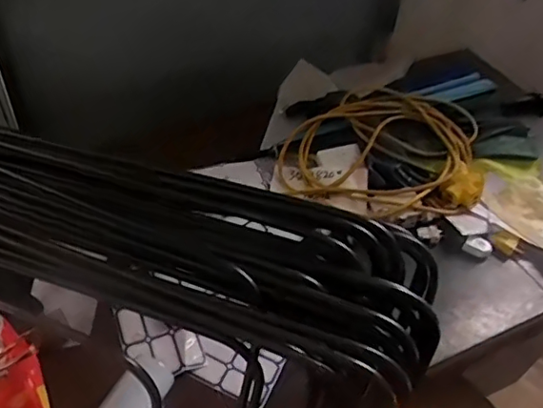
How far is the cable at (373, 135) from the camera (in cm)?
114.8
